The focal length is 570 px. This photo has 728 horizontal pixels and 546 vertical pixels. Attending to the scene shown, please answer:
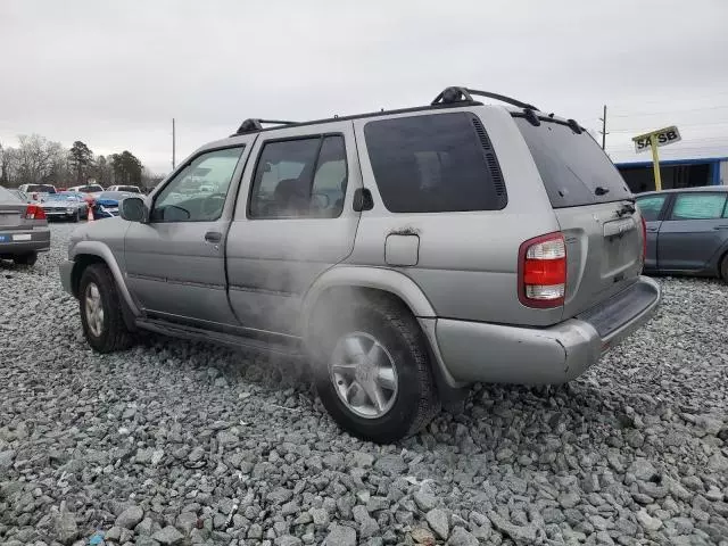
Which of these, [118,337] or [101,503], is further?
[118,337]

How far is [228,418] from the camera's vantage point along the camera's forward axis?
11.5ft

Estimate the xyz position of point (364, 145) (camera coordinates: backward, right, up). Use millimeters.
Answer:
(-3205, 3, 719)

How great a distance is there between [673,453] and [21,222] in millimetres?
9591

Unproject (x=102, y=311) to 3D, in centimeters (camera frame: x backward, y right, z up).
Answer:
(-469, -215, -31)

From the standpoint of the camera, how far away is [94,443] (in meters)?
3.21

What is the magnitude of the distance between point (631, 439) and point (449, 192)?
1.72 meters

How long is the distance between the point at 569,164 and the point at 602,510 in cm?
175

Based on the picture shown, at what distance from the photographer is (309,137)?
11.5 ft

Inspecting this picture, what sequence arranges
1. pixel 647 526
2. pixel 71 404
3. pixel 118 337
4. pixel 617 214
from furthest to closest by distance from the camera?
pixel 118 337 → pixel 71 404 → pixel 617 214 → pixel 647 526

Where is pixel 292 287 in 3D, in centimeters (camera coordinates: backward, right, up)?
(-335, -42, -8)

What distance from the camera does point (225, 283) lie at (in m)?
3.71

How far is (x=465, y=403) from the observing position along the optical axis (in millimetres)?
3535

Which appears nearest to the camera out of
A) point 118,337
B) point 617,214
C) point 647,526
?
point 647,526

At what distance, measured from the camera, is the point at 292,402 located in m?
3.73

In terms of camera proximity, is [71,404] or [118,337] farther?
[118,337]

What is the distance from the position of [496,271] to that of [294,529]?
57.1 inches

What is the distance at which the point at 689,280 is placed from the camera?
8.36 metres

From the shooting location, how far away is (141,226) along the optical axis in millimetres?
4379

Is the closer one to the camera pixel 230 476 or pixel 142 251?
pixel 230 476

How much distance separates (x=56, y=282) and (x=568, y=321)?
7874 millimetres

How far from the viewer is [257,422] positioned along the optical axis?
3465 mm

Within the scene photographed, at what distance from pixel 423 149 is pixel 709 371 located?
2.98 meters
